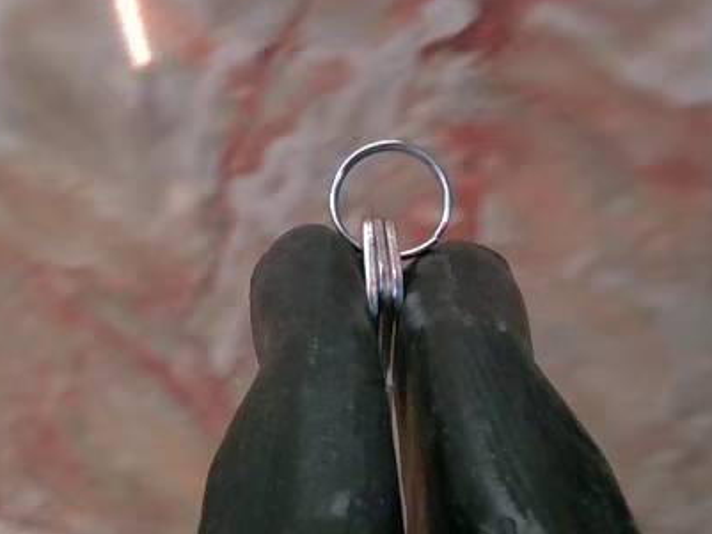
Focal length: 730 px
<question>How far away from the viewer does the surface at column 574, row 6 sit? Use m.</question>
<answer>approximately 0.328 m</answer>
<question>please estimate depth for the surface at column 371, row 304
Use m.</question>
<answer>approximately 0.091 m</answer>
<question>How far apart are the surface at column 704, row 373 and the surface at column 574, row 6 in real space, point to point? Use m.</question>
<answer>approximately 0.219 m</answer>
